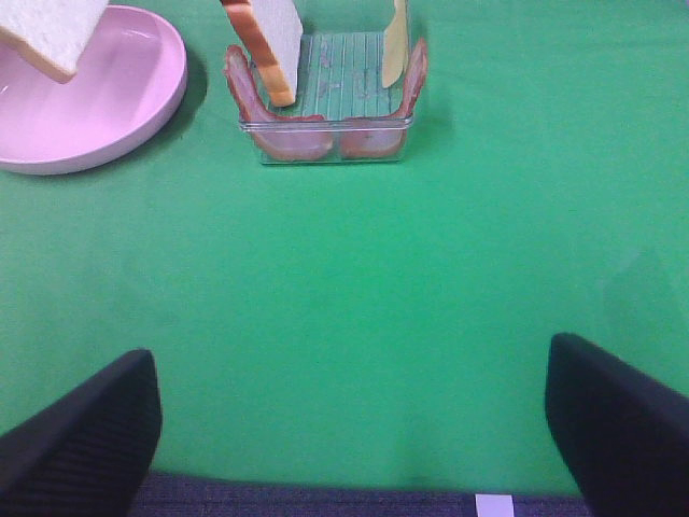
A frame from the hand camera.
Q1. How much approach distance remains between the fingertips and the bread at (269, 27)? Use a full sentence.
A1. The remaining forward travel before the fingers are even with the bread at (269, 27) is 0.364 m.

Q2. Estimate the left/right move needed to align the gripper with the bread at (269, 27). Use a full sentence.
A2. Lining my fingers up with the bread at (269, 27) takes a sideways move of 0.052 m to the left.

